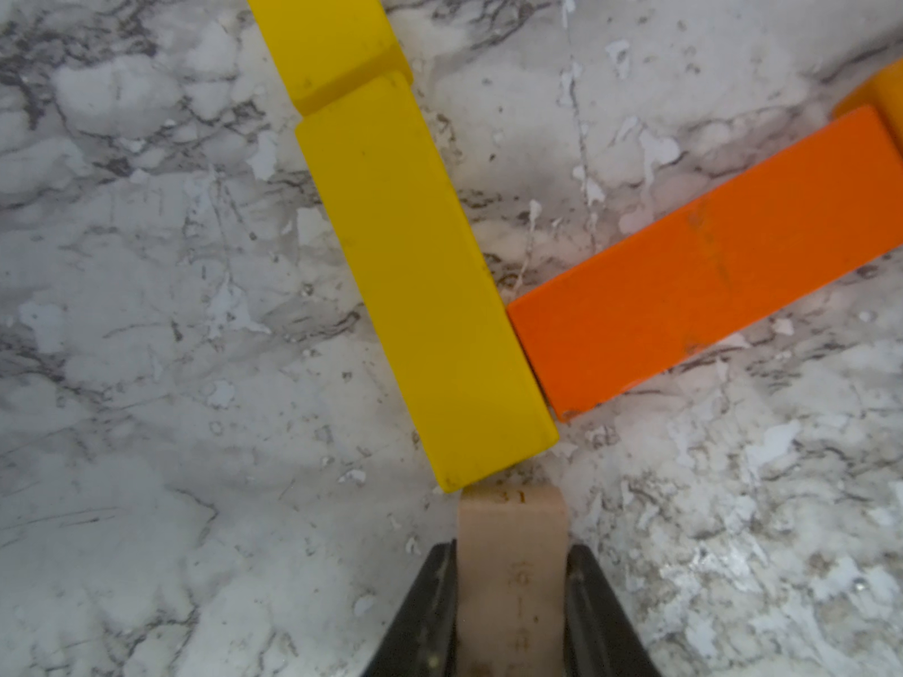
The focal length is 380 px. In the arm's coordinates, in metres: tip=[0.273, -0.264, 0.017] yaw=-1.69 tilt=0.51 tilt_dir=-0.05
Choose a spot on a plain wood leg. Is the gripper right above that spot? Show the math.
Plain wood leg: pixel (511, 514)
Going straight down, the gripper lands at: (504, 560)
Error right in the picture: about 0.002 m
Error up in the picture: about 0.013 m
Picture right, in the arm's axes = (cos(yaw), sin(yaw)) = (cos(-1.69), sin(-1.69)) = (-0.119, -0.993)
Picture up, in the arm's axes = (-sin(yaw), cos(yaw)) = (0.993, -0.119)
Move = error right * picture right + error up * picture up = 0.002 * (-0.119, -0.993) + 0.013 * (0.993, -0.119) = (0.013, -0.004) m
Goal = tip + move = (0.273, -0.264) + (0.013, -0.004) = (0.286, -0.268) m
Distance to move = sqrt(0.013^2 + (-0.004)^2) = 0.014 m
Lined up (within 0.02 m)? 0.014 < 0.02, so yes
